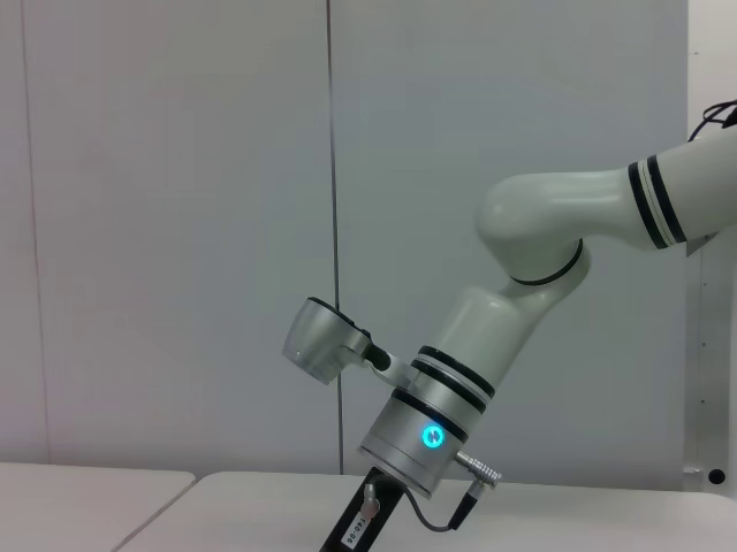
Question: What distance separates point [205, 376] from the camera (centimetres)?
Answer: 83.5 centimetres

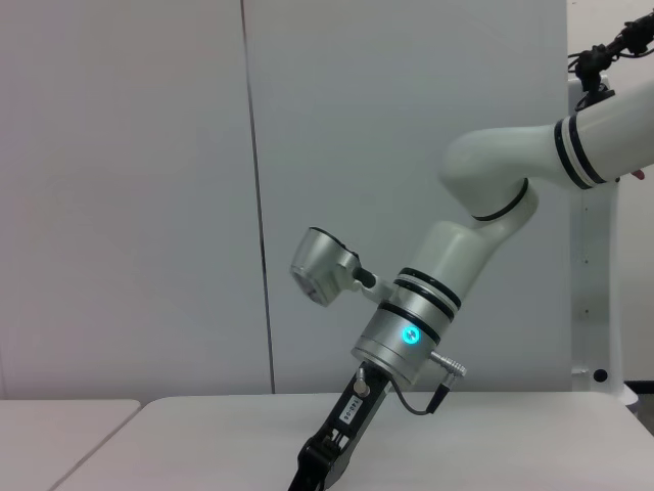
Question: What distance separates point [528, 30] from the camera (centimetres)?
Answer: 69.0 centimetres

